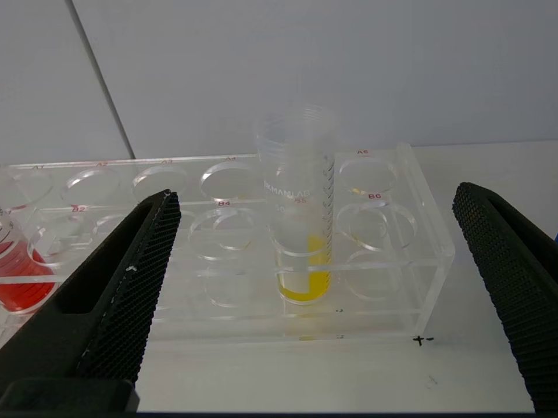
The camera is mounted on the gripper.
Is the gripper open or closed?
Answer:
Open
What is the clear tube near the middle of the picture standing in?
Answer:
A clear plastic rack
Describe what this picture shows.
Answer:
Between two black gripper fingers, a clear plastic rack on a white surface holds a clear tube with a little yellow liquid, and a container of red liquid is partly visible at the left edge.
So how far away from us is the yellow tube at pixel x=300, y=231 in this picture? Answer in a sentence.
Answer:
The yellow tube at pixel x=300, y=231 sits about 6.3 inches away.
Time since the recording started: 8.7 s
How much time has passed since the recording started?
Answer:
8.7 seconds have passed since the recording started.
